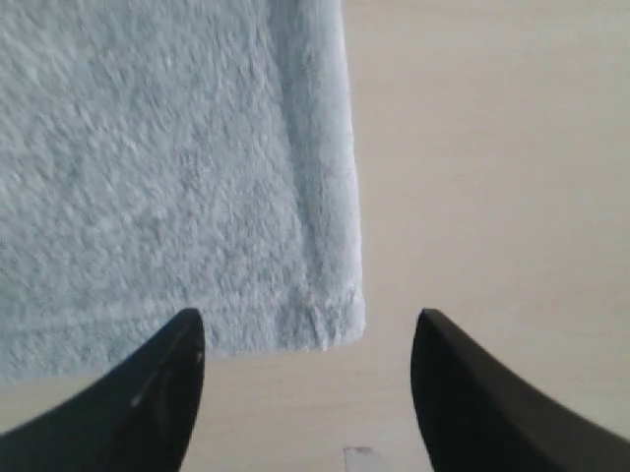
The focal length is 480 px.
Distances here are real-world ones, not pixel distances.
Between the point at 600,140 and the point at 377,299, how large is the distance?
10.4cm

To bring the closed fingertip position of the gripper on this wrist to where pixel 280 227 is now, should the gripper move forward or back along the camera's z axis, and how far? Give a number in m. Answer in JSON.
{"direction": "forward", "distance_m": 0.061}

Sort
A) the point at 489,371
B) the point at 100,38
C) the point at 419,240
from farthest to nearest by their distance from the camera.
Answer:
the point at 419,240
the point at 100,38
the point at 489,371

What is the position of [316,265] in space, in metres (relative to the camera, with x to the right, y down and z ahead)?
(0.001, 0.021, 0.189)

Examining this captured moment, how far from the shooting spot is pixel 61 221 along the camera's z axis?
0.563ft

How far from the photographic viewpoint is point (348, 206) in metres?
0.18

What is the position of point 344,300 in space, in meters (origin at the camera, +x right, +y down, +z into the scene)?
(0.012, 0.036, 0.195)

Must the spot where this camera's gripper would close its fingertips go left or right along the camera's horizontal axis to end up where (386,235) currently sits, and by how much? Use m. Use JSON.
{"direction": "right", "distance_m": 0.029}

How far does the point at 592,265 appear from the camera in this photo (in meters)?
0.20

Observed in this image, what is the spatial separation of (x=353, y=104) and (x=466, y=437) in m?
0.11

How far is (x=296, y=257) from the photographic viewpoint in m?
0.19

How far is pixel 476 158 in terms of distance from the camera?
18.1 cm

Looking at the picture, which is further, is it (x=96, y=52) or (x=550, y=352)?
(x=550, y=352)

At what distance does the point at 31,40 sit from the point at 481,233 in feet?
0.56

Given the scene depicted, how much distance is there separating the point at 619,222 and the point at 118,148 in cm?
19.3

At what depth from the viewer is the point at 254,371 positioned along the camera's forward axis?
0.20 meters

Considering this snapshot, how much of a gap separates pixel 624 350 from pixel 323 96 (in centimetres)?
18.0

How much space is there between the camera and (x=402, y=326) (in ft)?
0.67

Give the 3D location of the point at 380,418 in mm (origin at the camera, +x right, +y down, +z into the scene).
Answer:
(30, 93, 220)

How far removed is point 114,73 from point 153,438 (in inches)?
4.55

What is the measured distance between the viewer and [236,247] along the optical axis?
0.18 meters

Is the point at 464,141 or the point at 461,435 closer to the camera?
the point at 461,435

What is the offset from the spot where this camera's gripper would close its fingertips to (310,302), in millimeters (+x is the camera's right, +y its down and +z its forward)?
(-1, 5, 74)

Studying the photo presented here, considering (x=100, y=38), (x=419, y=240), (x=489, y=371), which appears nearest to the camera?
(x=489, y=371)

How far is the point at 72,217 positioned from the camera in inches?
6.75

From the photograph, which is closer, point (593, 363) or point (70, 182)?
point (70, 182)

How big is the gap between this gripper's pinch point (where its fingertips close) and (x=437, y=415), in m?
0.03
